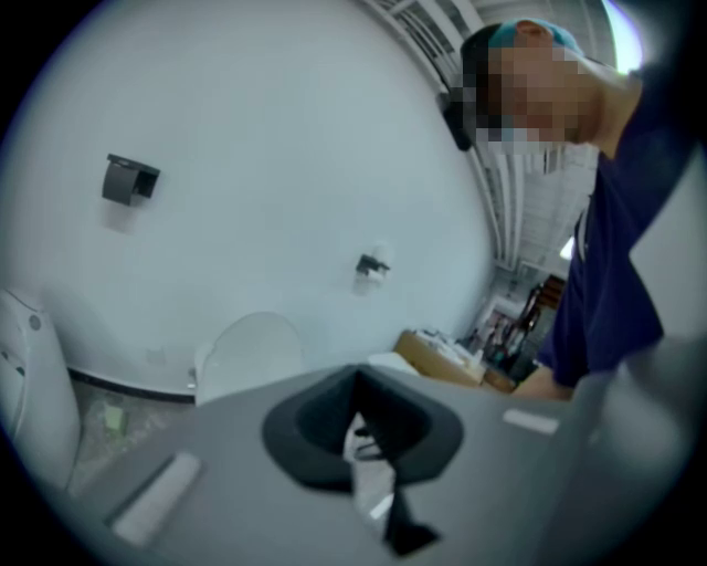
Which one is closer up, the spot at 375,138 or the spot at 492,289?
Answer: The spot at 375,138
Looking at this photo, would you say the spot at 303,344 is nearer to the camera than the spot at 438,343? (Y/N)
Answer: Y
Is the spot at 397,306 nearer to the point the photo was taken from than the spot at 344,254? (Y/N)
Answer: N
